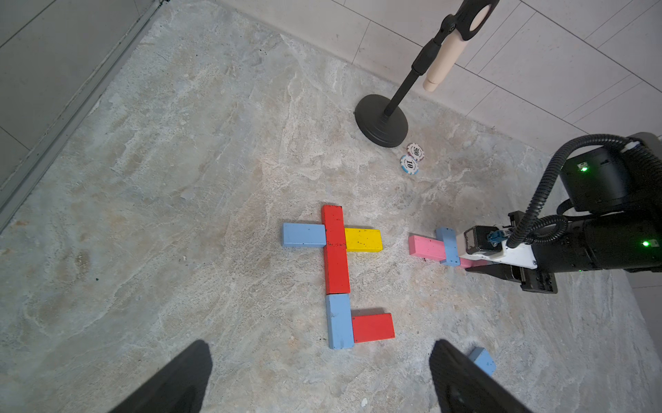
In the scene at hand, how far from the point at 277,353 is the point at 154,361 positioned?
0.122 meters

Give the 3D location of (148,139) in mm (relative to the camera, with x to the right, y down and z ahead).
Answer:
(-235, -97, 313)

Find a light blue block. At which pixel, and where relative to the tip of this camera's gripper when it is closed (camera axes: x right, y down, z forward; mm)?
[447, 246], offset (211, -2, 292)

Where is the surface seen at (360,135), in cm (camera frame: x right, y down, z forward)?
(7.4, -14.3, 44.0)

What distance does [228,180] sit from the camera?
1.074ft

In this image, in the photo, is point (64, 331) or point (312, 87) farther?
point (312, 87)

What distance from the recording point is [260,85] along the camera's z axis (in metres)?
0.412

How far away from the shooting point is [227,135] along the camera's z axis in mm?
354

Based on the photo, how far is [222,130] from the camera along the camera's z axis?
35.4 cm

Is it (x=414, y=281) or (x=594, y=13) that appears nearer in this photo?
(x=414, y=281)

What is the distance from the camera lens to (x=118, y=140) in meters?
0.301

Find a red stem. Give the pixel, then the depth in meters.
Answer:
[334, 250], 0.321 meters

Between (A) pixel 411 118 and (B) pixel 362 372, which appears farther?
(A) pixel 411 118

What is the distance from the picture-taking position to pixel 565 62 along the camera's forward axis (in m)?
0.482

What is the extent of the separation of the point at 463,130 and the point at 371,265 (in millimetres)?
423

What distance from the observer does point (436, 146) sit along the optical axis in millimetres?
499

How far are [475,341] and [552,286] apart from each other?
128mm

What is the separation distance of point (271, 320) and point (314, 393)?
0.091 metres

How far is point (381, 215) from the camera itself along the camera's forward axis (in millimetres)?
387
